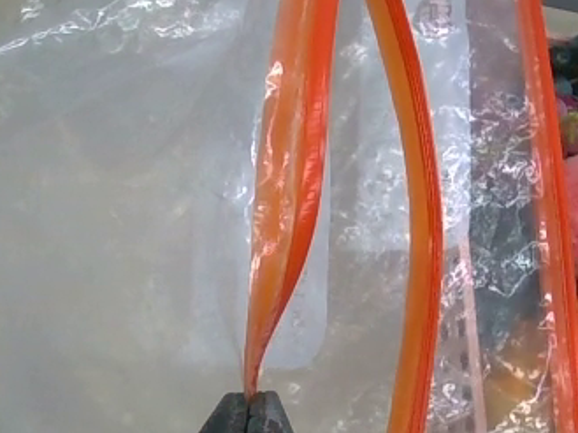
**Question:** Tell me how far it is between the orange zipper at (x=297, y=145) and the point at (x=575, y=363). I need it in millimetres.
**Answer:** 190 mm

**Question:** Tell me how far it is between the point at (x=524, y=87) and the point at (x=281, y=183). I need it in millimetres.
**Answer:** 223 mm

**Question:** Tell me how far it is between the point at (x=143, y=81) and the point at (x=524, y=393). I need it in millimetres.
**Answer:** 239 mm

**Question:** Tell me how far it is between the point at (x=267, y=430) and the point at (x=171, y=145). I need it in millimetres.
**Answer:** 257 mm

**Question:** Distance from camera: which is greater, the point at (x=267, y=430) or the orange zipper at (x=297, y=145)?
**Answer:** the orange zipper at (x=297, y=145)

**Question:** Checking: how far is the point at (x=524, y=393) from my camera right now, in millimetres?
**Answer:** 280 mm

